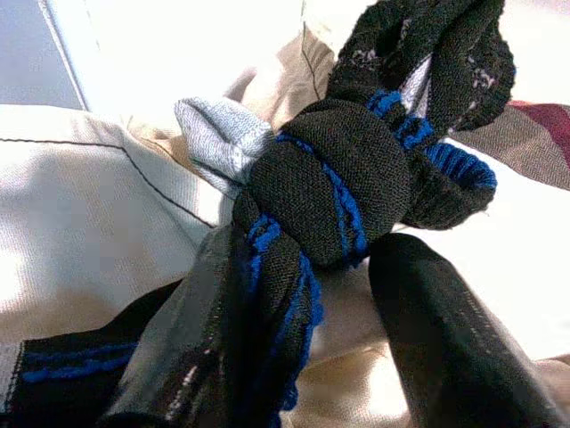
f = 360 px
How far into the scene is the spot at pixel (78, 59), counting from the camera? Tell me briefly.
Close to 6.2 inches.
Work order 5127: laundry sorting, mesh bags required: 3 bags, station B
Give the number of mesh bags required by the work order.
3 bags
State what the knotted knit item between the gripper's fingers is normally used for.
It looks like a sock, which is normally worn on the foot for warmth and comfort.
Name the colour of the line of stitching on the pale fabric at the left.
The stitching is dark, close to black.
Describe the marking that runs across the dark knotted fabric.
Thin blue stripes run across the dark knit.
